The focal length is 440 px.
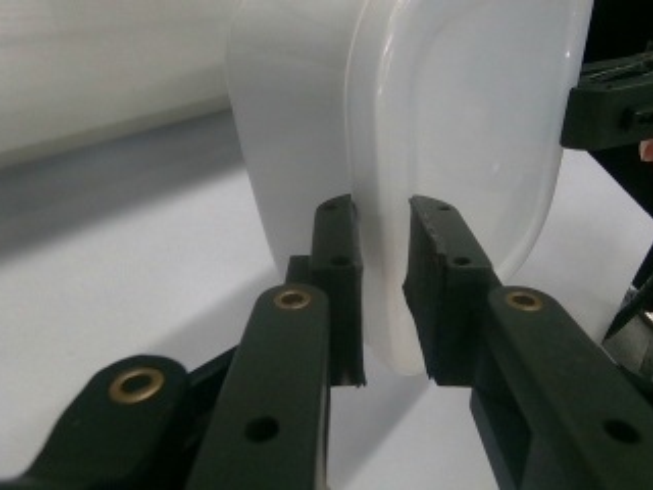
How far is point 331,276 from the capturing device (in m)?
0.080

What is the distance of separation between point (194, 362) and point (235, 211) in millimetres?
90

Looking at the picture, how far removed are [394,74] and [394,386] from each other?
0.186m

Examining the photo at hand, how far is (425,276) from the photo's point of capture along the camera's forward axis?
3.55 inches

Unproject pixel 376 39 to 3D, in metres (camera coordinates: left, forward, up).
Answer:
(-0.011, 0.099, 0.046)

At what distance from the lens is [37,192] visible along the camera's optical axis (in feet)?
0.718

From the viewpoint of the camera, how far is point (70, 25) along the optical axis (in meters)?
0.258

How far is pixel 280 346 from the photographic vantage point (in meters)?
0.063

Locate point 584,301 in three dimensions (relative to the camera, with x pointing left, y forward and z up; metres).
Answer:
(-0.215, 0.355, -0.047)

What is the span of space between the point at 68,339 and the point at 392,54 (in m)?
0.176

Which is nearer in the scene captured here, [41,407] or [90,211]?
[41,407]

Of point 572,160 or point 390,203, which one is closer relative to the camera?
point 390,203

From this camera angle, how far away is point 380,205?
11.2cm

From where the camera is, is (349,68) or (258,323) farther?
(349,68)

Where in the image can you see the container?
(431, 131)

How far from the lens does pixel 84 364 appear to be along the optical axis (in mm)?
190

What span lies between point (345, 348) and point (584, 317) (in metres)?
0.335

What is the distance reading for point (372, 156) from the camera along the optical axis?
106mm
